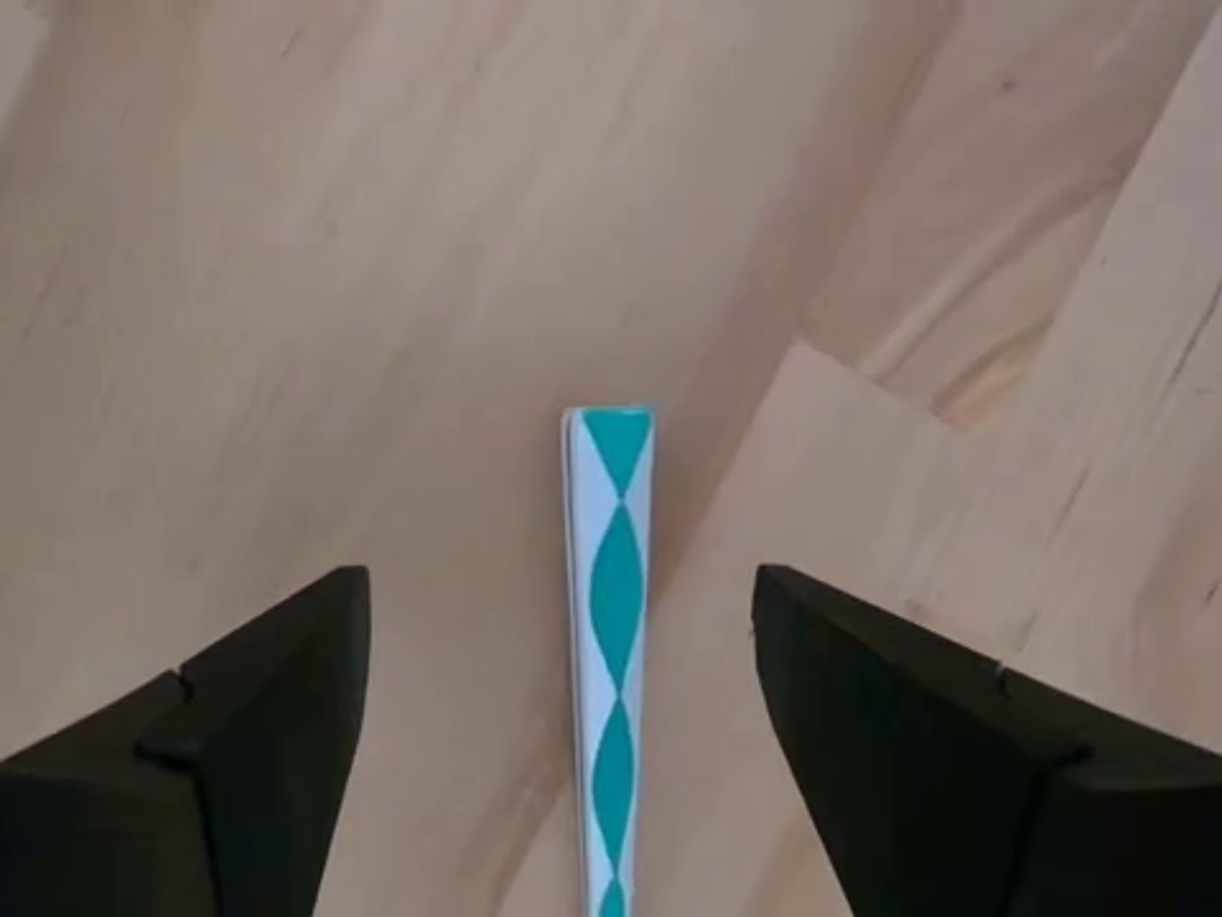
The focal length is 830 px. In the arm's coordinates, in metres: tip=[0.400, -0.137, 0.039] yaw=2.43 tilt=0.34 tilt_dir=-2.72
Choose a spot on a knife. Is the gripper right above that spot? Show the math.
Knife: pixel (609, 635)
Where the gripper would land: (512, 561)
Gap right in the image ≈ 0.015 m
Gap up in the image ≈ -0.012 m
Image right, in the arm's axes = (cos(yaw), sin(yaw)) = (cos(2.43), sin(2.43)) = (-0.757, 0.653)
Image up, in the arm's axes = (-sin(yaw), cos(yaw)) = (-0.653, -0.757)
Move = gap right × image right + gap up × image up = 0.015 × (-0.757, 0.653) + (-0.012) × (-0.653, -0.757) = (-0.004, 0.019) m
Target = tip + move = (0.400, -0.137) + (-0.004, 0.019) = (0.396, -0.118) m
Length of the move = √((-0.004)² + 0.019²) = 0.019 m
Lined up (within 0.02 m)? 0.019 < 0.02, so yes
